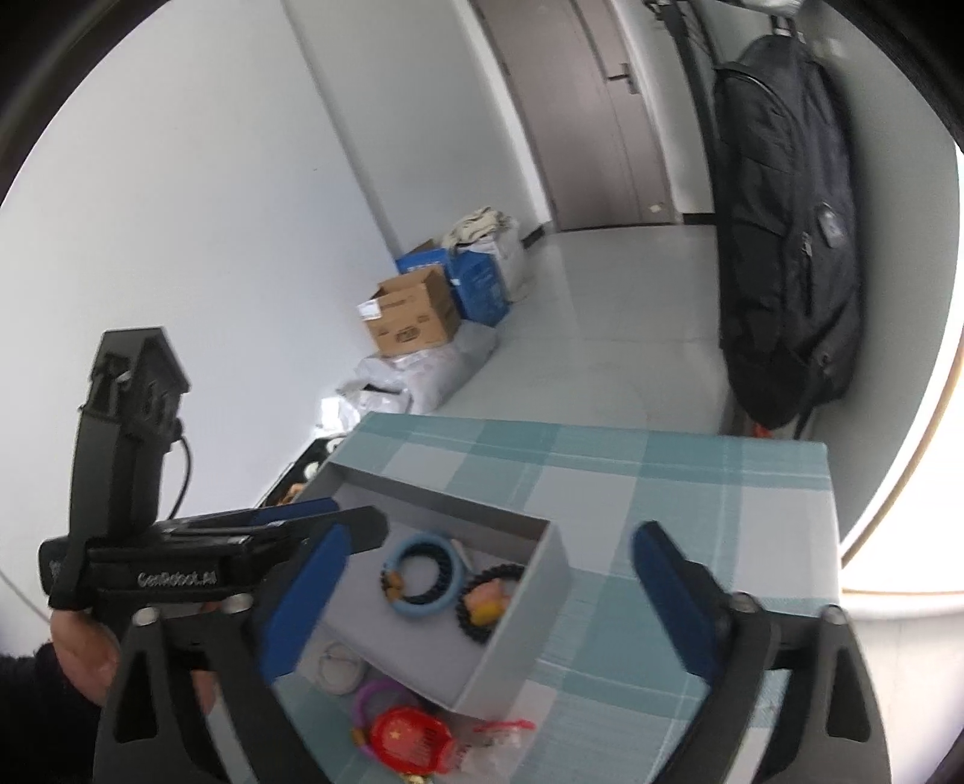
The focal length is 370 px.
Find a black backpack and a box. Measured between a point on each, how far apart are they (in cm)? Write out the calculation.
Black backpack: at (791, 319), depth ≈ 26.7 cm
Box: at (410, 314), depth ≈ 111.2 cm
Offset in the image plane ≈ 59.5 cm
Depth offset = 111.2 − 26.7 = 84.5 cm
Total distance = √(offset in the image plane² + depth offset²) = √(59.5² + 84.5²) = 103.3 cm
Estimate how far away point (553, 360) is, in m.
1.143
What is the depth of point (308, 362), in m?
1.062
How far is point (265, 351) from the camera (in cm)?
93.6
